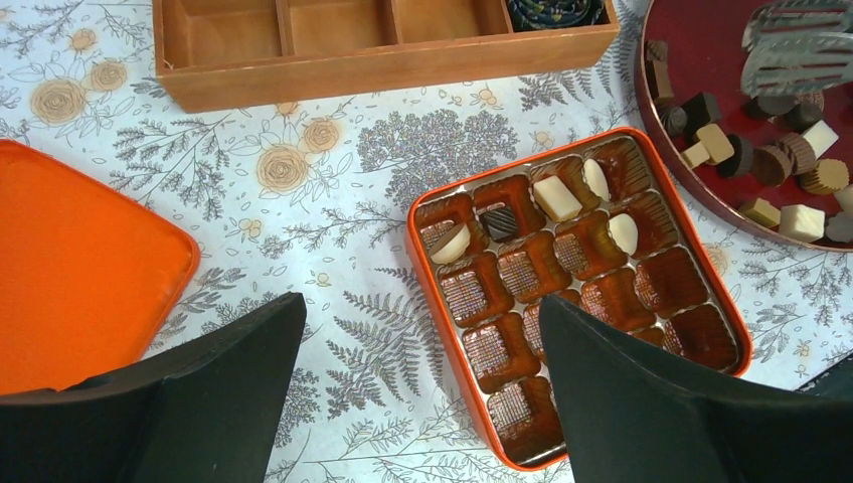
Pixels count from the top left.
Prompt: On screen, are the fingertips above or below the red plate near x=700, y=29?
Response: below

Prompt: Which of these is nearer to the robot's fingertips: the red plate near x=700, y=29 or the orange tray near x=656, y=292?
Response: the orange tray

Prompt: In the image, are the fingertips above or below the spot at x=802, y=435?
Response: above

